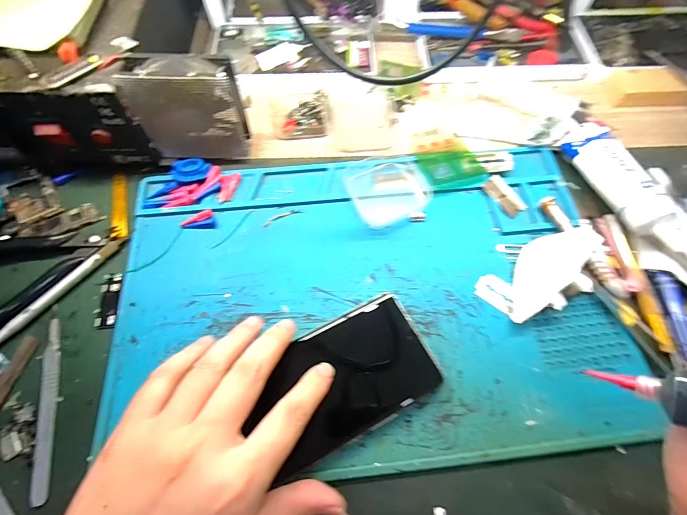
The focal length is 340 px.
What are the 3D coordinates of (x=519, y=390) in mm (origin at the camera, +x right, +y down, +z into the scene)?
(122, 92, 236)

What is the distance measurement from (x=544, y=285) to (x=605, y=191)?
0.101m

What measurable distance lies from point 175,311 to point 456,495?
0.229 meters

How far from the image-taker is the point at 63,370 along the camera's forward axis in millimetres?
238

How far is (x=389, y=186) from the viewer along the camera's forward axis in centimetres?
30.3

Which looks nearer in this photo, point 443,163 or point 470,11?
point 443,163

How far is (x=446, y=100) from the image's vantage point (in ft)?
1.179

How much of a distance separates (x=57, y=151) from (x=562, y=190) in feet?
1.413

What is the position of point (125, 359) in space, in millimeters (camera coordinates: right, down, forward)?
(-156, 72, 242)

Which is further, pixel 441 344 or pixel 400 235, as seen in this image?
pixel 400 235

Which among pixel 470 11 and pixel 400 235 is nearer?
pixel 400 235

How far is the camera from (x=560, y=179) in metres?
0.306

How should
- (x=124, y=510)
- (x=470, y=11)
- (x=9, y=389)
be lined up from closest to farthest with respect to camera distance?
(x=124, y=510) → (x=9, y=389) → (x=470, y=11)

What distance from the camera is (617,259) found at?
0.901 ft

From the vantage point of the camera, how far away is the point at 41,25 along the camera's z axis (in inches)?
8.98

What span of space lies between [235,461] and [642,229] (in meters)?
0.317

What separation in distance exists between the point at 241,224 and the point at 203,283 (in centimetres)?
5.8

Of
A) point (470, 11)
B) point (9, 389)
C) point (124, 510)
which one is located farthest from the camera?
point (470, 11)

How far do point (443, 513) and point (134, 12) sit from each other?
42.8cm

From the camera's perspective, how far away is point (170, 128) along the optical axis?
11.10 inches

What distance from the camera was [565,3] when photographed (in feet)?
1.299

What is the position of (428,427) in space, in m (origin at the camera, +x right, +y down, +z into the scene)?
(0.056, 0.113, 0.225)

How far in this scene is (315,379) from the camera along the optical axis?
0.209m
